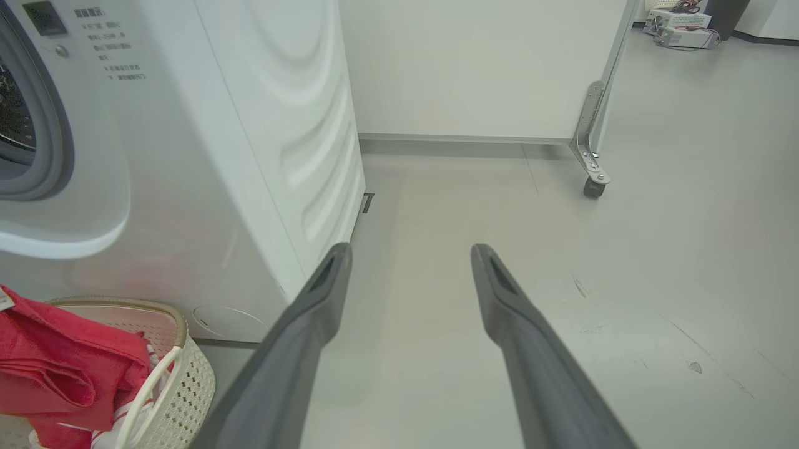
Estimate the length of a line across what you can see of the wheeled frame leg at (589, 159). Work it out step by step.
True size ≈ 25.2 cm
Endpoints: (586, 96), (591, 197)
Apparent size = √((591 - 586)² + (197 - 96)²) = 101 px
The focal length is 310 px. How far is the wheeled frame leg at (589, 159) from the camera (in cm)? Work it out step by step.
Distance = focal length · true size / apparent size = 310 · 25.2 / 101 = 77.3 cm
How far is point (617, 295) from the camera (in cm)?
54.2
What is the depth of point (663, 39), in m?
2.258
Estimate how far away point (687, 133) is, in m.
0.989
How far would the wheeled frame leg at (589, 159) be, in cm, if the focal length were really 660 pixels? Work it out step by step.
Distance = focal length · true size / apparent size = 660 · 25.2 / 101 = 164.7 cm
